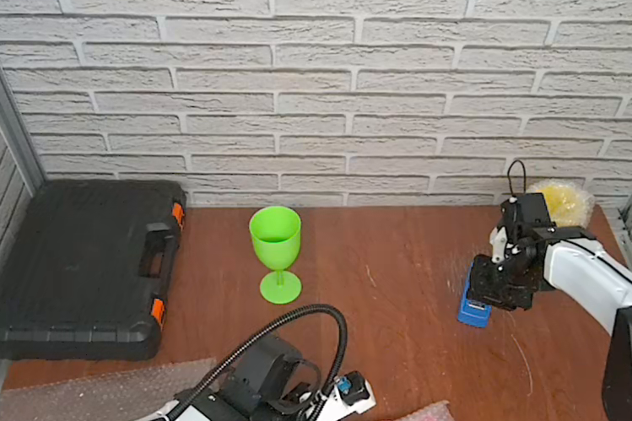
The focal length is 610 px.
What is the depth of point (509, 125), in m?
1.117
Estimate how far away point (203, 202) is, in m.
1.254
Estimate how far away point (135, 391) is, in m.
0.969
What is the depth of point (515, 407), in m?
0.962
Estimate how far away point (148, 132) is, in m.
1.133
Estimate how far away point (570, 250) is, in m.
0.733
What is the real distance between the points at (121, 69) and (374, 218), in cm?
53.8
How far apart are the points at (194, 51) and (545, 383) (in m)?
0.789
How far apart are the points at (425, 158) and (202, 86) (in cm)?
43.8
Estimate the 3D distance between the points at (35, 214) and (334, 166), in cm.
56.6
